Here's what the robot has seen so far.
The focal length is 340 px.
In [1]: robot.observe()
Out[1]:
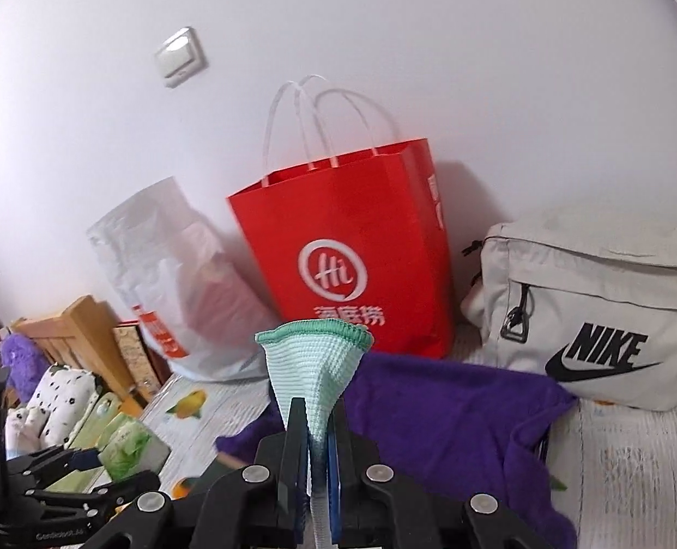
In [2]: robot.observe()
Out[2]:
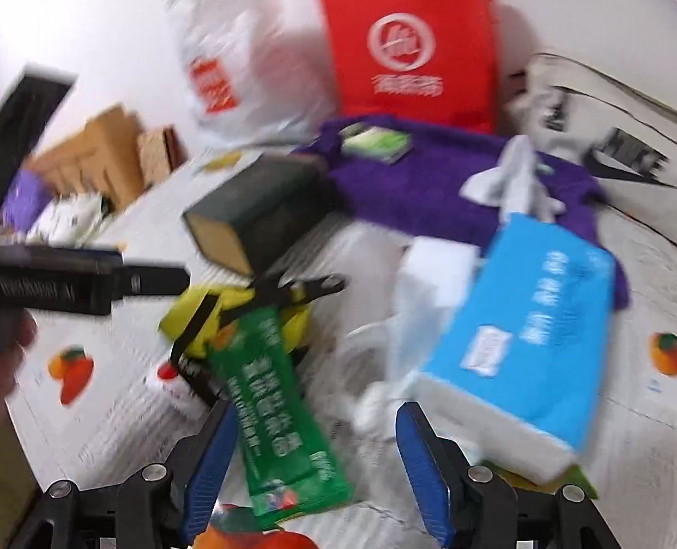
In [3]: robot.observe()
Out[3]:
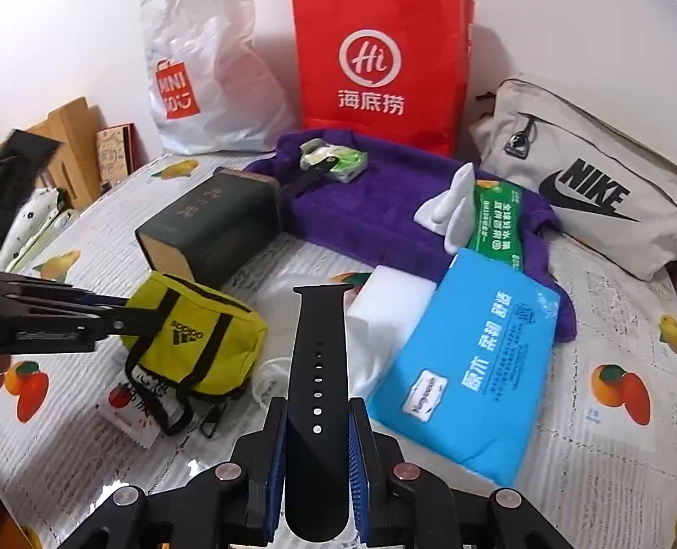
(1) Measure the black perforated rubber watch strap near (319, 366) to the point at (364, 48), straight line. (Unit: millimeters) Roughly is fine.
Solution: 423 mm.
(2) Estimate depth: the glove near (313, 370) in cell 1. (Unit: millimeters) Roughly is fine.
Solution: 118 mm.
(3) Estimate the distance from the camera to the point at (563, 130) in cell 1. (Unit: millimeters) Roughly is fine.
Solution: 330 mm.
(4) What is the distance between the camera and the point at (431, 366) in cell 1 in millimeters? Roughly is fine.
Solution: 383 mm.
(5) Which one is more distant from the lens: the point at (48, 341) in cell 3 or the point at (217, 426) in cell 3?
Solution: The point at (217, 426) in cell 3.
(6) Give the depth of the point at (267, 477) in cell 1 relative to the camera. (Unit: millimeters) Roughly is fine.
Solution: 71 mm.
